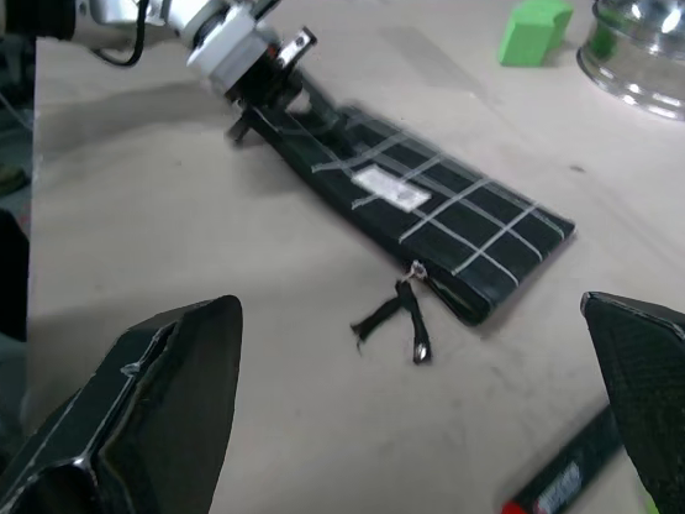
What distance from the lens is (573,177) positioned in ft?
1.220

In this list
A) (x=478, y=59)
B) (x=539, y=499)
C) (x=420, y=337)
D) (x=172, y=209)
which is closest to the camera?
(x=539, y=499)

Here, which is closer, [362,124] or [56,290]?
[56,290]

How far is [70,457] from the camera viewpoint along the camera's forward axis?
0.180 ft

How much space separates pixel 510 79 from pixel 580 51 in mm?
122

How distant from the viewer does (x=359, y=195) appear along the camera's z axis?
322 millimetres

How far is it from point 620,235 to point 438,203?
12.8cm

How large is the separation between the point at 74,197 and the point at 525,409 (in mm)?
304

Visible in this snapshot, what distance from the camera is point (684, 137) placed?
43.0 centimetres

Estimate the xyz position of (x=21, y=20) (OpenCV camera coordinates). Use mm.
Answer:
(-206, -152, 316)

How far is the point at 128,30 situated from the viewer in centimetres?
34.6

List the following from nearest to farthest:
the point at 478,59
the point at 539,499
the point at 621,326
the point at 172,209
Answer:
the point at 621,326, the point at 539,499, the point at 172,209, the point at 478,59

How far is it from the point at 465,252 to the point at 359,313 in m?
0.074

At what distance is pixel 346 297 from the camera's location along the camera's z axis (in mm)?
277

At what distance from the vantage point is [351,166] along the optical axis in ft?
1.130

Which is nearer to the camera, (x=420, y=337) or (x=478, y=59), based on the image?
(x=420, y=337)

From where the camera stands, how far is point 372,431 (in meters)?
0.221

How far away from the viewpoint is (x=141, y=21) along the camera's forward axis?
0.328m

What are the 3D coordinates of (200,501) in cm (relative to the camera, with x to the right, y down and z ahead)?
(-2.2, 3.8, 7.5)

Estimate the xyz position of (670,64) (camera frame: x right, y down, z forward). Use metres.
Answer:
(0.315, -0.184, 0.454)

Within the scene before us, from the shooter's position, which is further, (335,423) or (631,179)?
(631,179)

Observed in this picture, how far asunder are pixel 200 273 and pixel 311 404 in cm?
10.5

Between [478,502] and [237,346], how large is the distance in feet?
0.500
